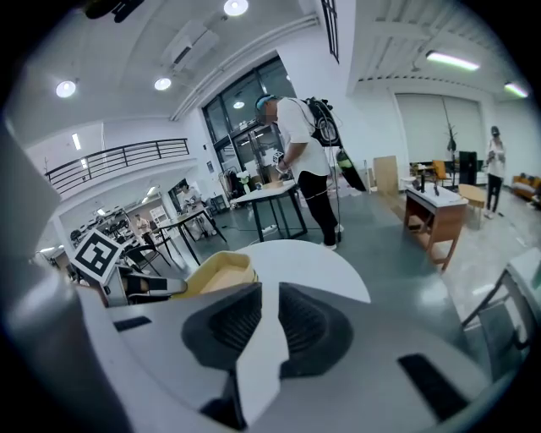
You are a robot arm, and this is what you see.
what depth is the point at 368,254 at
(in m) In this image, the depth of the point at 368,254 is roughly 1.048 m.
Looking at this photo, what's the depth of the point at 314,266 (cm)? From the lens, the point at 314,266 is about 32.4 cm away.
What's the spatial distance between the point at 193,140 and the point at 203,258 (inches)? The distance of the point at 193,140 from the point at 203,258 is about 189.2 in.
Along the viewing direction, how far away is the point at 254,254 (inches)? The distance from the camera to the point at 254,254 is 18.0 in.
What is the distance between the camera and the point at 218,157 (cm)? The point at 218,157 lies at roughly 448.9 cm from the camera.
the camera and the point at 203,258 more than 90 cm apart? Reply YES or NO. YES
